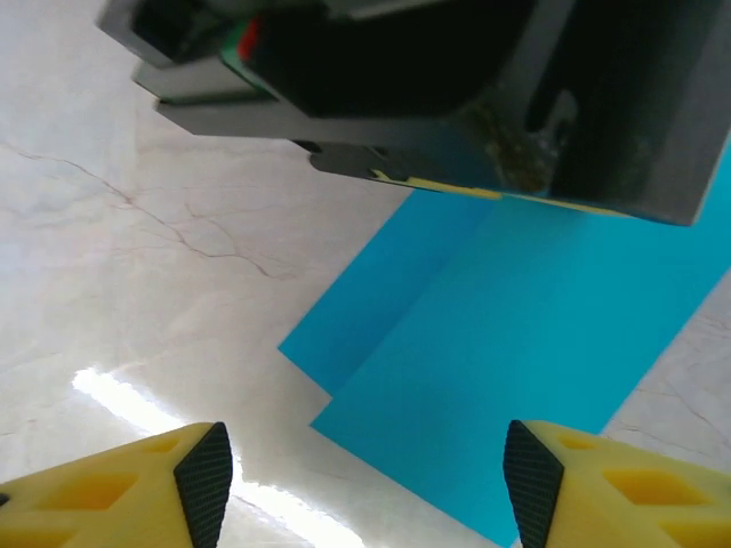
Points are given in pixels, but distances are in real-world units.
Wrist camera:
How long would a straight line from pixel x=699, y=378 to pixel x=367, y=272 be? About 11.3 cm.
Pixel x=367, y=272 is how far from the camera? About 14.6 cm.
Depth estimate for pixel x=302, y=331, please. About 14.4 cm.
Distance of pixel x=362, y=514 from the lens? About 13.9 cm.
depth from camera for pixel x=300, y=488 About 13.9 cm.
